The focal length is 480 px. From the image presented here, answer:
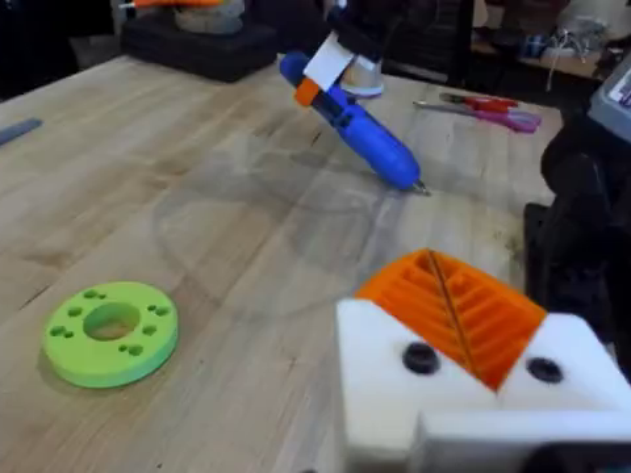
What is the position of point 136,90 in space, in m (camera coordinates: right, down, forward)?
(-0.279, -0.227, 0.744)

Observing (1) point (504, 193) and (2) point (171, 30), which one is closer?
(1) point (504, 193)

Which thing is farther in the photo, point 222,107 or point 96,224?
point 222,107

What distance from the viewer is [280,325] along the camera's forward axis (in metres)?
0.378

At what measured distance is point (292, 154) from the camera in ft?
2.033

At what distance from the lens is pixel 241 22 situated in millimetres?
846

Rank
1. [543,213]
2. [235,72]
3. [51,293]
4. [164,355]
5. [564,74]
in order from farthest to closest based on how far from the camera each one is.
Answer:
[564,74], [235,72], [543,213], [51,293], [164,355]

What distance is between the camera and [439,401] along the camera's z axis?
0.327ft

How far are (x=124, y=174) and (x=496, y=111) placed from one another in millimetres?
594

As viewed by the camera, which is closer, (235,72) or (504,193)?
(504,193)

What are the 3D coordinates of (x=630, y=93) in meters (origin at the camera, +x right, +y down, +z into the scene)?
(0.253, -0.115, 0.386)

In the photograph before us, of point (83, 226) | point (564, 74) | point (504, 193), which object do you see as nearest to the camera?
point (83, 226)

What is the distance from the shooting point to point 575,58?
1.963 m

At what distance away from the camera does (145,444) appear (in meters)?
0.288

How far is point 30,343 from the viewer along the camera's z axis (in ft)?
1.117

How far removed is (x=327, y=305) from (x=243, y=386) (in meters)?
0.105

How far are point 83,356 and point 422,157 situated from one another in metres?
0.487

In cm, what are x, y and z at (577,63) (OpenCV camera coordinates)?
(105.3, -69.4, 193.2)

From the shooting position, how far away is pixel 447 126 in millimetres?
746

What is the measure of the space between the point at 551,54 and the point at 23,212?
6.599 feet

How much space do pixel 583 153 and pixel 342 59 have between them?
0.241 meters

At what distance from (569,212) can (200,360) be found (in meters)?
0.335

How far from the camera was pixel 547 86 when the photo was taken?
1.952 meters
